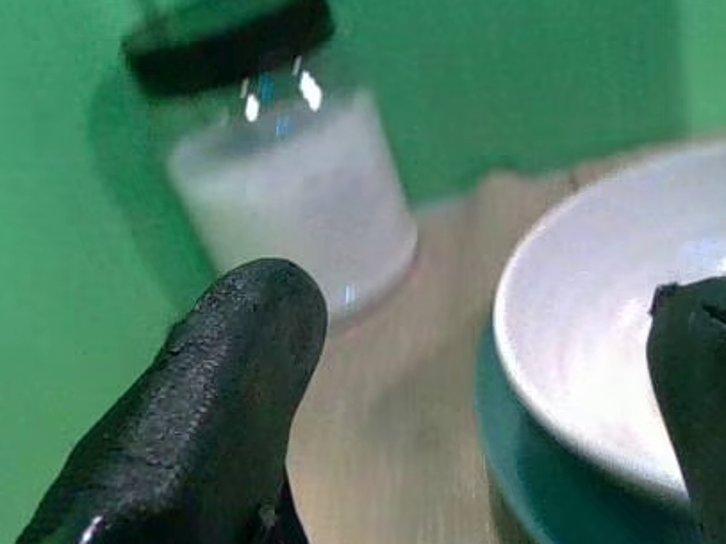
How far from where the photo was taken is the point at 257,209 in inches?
13.61

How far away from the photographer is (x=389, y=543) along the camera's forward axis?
0.258 metres

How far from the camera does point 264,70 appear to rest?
31.6cm

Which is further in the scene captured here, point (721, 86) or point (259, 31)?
point (721, 86)

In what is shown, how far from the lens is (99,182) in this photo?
0.332 metres

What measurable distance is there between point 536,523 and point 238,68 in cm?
21.5

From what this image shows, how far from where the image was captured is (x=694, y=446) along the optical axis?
3.35 inches

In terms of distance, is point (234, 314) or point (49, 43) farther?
point (49, 43)

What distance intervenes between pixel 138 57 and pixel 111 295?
10.5 cm

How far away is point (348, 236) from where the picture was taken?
0.362 meters

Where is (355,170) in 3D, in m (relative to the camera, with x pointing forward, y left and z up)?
(0.358, 0.003, 0.050)

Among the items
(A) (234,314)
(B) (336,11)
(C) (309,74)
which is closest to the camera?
(A) (234,314)

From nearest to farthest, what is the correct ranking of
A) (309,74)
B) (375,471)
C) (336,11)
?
(375,471), (309,74), (336,11)

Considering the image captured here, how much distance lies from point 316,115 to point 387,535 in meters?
0.190

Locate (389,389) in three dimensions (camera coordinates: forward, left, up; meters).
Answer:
(0.323, -0.012, -0.052)

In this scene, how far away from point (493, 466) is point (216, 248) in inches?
7.77

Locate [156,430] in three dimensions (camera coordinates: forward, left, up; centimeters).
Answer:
(6.6, 1.8, -1.4)

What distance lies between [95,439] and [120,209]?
292mm

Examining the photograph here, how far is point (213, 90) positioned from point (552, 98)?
20.2 centimetres

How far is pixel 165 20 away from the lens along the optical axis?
1.173ft

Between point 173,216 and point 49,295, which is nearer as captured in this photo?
point 49,295

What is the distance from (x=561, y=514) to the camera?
21.6 centimetres

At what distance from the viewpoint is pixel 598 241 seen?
274mm
